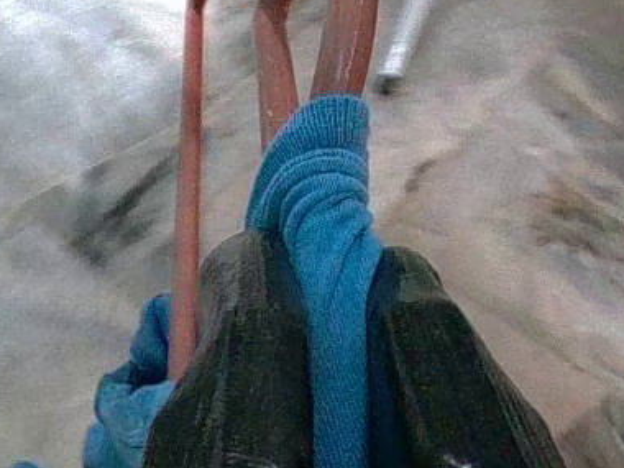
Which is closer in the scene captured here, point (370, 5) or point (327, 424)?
point (327, 424)

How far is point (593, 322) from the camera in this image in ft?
3.71

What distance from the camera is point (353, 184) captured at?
0.09 m

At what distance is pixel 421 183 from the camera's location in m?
1.03

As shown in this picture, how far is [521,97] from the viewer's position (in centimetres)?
115.8

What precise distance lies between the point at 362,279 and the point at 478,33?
1.15 meters

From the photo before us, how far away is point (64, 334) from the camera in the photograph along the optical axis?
77.7cm

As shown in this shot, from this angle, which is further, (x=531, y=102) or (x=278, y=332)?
(x=531, y=102)

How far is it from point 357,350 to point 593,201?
1.22 meters

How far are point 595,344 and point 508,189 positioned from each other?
29.7cm

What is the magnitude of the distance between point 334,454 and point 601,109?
4.305 feet

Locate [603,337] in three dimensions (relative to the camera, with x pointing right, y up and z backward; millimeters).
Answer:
(487, -174, -1135)

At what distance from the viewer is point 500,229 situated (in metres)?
1.08

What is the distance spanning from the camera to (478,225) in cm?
106.4

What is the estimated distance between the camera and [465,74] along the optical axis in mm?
1114

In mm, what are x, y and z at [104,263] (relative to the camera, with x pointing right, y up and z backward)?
(-258, -37, -813)

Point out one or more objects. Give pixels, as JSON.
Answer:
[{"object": "red hanger", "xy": [275, 25]}]

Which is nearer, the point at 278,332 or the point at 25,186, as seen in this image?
the point at 278,332
